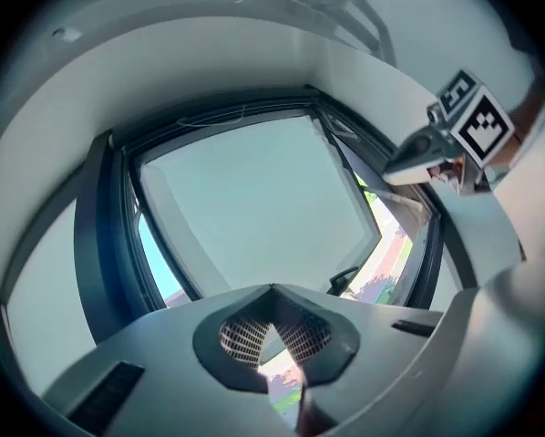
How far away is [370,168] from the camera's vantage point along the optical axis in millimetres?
542

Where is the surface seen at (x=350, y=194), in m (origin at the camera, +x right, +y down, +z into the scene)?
(0.386, -0.116, 0.620)

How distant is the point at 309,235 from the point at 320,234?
0.176 feet

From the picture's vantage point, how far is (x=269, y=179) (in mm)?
482

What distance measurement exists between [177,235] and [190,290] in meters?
0.161

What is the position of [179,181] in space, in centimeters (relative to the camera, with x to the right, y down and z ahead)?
(-29.3, -11.6, 37.3)

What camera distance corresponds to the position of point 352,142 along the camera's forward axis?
535 mm

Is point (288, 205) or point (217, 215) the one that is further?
point (288, 205)

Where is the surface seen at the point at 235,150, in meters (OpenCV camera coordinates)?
(-0.133, -0.242, 0.452)

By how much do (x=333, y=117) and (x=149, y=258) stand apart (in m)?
0.866

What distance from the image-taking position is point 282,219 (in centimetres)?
47.7

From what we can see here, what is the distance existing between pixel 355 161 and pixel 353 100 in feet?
0.955

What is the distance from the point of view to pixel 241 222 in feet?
1.396

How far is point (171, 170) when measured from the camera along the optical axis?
1.206 feet

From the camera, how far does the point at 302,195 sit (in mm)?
520

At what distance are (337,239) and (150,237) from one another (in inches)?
25.93

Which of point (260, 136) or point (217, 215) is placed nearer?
point (217, 215)

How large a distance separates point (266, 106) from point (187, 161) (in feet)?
1.137

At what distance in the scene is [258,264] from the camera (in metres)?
0.424

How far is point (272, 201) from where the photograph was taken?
0.473 metres

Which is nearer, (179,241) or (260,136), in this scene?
(179,241)
